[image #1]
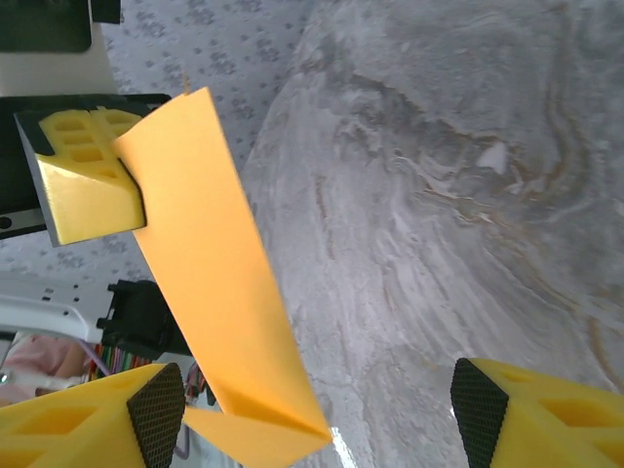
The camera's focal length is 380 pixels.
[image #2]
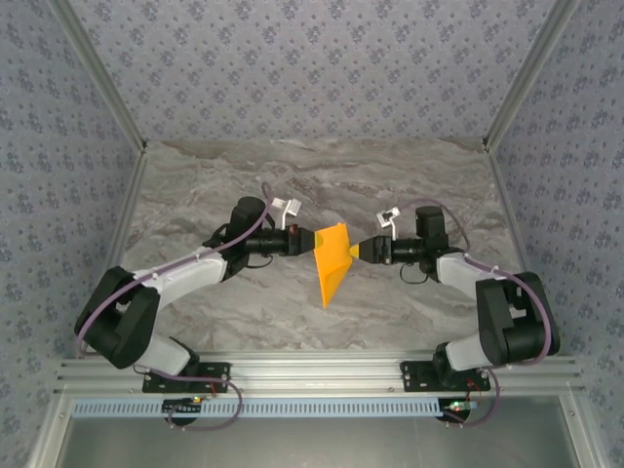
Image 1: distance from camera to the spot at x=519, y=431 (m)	0.06
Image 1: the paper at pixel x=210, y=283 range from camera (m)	0.12
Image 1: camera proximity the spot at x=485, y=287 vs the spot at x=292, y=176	spot at x=485, y=287
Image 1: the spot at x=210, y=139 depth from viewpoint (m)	0.09
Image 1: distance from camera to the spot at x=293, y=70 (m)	0.63
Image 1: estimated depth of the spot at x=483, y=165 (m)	0.23
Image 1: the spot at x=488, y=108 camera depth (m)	0.24
